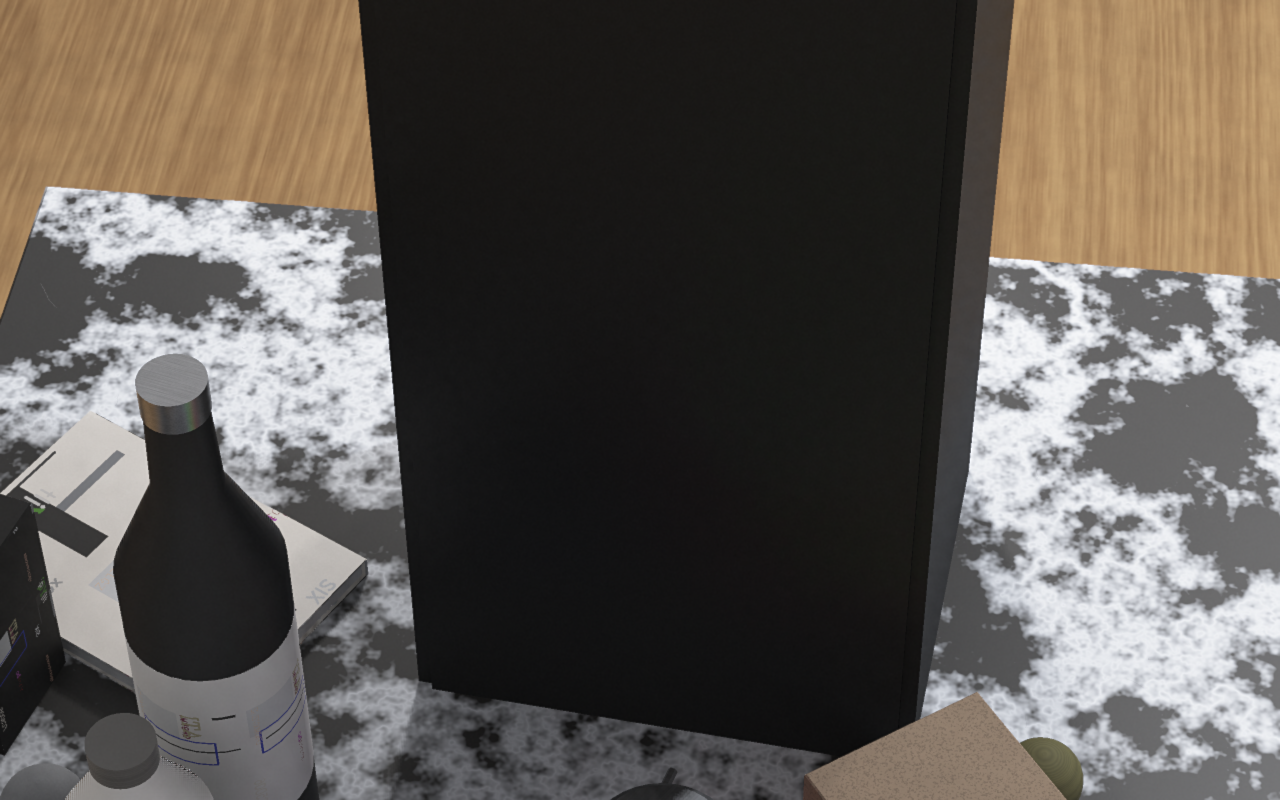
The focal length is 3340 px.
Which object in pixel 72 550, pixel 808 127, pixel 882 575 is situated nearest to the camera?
pixel 808 127

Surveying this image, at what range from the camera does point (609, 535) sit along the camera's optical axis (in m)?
1.530

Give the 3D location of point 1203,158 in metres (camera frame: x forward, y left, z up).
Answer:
(3.046, -0.514, 0.220)

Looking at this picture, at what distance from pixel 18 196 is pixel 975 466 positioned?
4.905 ft

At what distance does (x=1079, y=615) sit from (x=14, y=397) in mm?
575

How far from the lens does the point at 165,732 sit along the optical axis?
1493 mm

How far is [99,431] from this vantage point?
174.6 centimetres

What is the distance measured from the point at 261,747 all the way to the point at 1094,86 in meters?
1.777

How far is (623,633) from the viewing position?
1579 millimetres

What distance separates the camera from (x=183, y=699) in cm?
146.8

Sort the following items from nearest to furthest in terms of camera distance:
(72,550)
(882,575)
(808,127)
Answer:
(808,127) < (882,575) < (72,550)

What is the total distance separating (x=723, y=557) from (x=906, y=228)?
23.4 cm

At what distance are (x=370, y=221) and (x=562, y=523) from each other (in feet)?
1.287

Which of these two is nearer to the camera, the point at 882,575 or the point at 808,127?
the point at 808,127

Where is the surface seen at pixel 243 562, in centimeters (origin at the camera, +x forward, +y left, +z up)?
(142.8, 17.0, -7.0)

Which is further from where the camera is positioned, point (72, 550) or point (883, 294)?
point (72, 550)

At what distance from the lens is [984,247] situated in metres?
1.567

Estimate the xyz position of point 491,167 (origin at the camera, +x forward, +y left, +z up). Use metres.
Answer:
(1.376, 0.061, 0.096)

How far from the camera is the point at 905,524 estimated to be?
1481 millimetres

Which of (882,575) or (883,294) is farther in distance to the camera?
(882,575)

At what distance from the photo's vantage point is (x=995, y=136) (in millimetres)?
1520

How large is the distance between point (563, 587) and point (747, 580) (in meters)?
0.091

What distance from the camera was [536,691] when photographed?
162.6 cm
